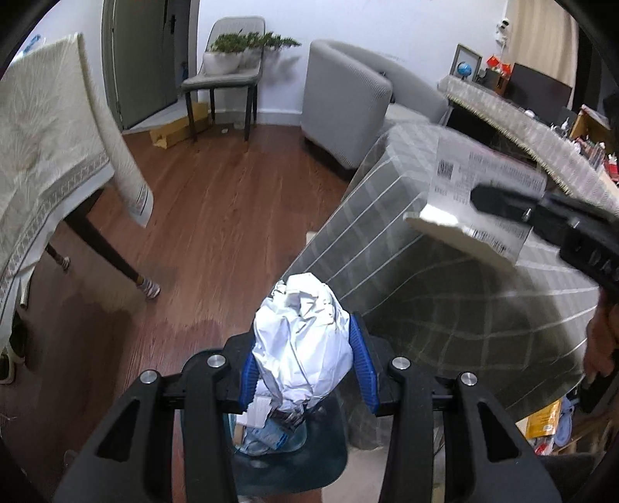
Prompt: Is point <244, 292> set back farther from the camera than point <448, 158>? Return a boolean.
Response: true

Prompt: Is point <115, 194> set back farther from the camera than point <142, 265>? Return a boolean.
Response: true

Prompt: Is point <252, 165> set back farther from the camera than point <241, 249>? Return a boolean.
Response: true

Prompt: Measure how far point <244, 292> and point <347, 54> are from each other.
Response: 55.0 in

